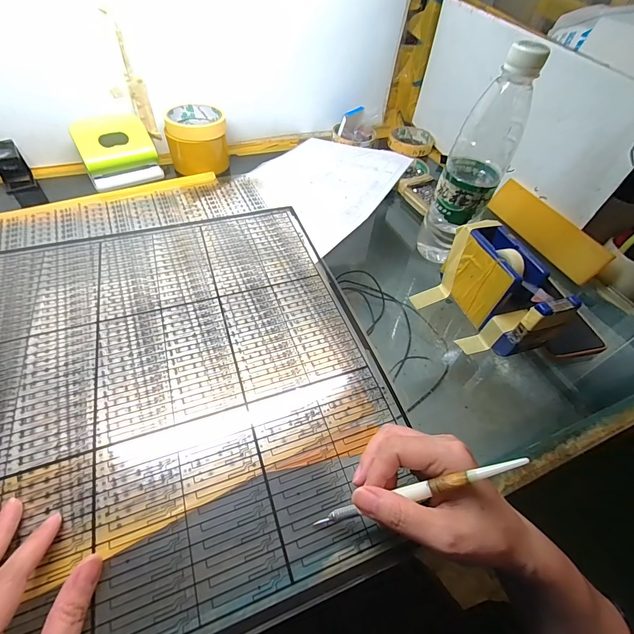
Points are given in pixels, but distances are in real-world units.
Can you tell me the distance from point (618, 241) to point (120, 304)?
641mm

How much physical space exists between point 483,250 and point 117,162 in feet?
1.70

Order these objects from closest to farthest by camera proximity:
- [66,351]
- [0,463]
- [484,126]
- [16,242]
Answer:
1. [0,463]
2. [66,351]
3. [484,126]
4. [16,242]

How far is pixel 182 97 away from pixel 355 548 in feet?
2.15

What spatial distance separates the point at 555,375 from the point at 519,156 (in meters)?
0.35

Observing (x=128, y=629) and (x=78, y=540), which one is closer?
(x=128, y=629)

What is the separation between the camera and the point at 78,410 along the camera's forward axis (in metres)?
0.29

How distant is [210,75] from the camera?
55.2 centimetres

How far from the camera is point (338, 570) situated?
0.779ft

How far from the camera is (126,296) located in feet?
1.23

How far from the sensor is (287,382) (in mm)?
318

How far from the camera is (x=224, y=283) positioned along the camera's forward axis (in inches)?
15.57

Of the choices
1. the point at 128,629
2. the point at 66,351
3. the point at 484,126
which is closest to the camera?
the point at 128,629

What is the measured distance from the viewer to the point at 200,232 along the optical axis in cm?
45.4

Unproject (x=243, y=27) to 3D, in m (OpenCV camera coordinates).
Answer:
(-0.117, -0.458, 0.533)

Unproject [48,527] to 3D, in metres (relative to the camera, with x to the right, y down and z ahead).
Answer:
(-0.182, 0.142, 0.228)

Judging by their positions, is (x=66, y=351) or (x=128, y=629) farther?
(x=66, y=351)

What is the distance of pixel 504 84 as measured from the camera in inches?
12.26

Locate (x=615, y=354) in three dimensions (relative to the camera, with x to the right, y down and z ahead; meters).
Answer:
(0.407, 0.051, 0.460)

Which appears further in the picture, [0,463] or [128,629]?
[0,463]

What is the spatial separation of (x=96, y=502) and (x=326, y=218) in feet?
1.37

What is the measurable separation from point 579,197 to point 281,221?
40.0 centimetres

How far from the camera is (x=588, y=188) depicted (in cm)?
43.3
